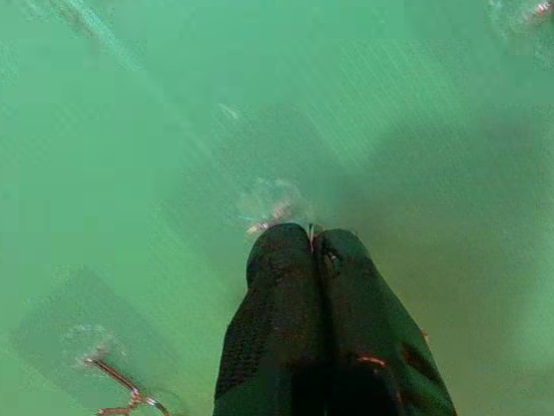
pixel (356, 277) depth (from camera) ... 7 centimeters
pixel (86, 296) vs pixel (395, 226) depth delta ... 2 centimeters
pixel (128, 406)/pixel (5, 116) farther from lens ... pixel (128, 406)
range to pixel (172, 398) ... 16 centimeters
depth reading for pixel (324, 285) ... 8 centimeters
